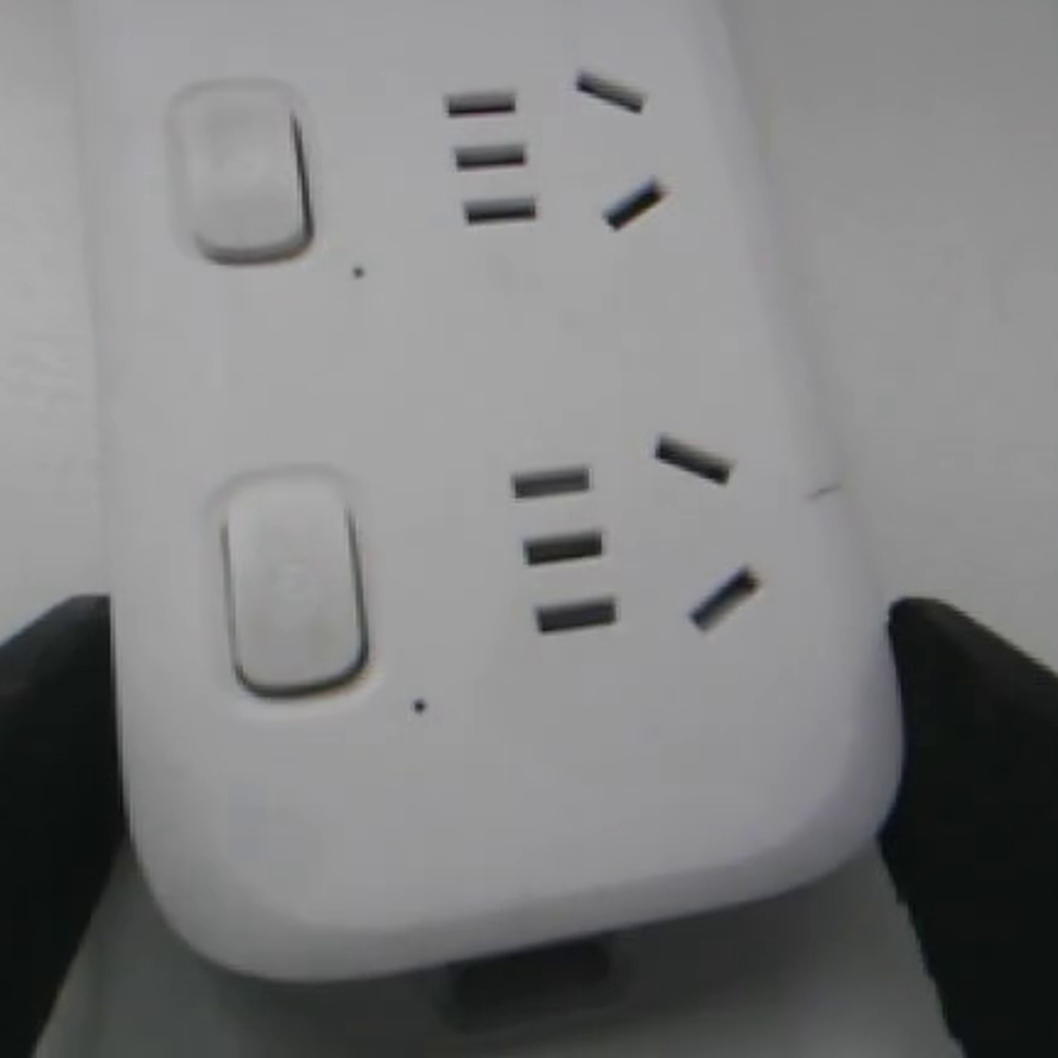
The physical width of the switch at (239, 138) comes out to 11 mm.
